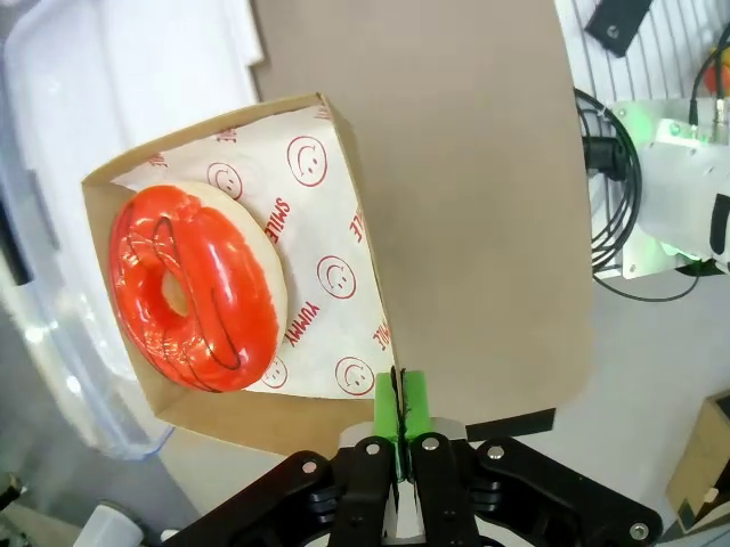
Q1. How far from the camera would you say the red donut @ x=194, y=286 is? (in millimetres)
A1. 136 millimetres or so.

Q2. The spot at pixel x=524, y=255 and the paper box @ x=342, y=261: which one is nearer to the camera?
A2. The paper box @ x=342, y=261 is the nearer one.

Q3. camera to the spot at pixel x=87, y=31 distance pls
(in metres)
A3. The camera is 0.298 metres from the spot at pixel x=87, y=31.

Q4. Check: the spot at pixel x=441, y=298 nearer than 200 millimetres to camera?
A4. no

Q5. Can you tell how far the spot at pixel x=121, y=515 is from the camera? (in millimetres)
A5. 2135 millimetres, roughly.

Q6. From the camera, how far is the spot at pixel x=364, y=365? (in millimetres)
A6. Roughly 169 millimetres from the viewpoint.

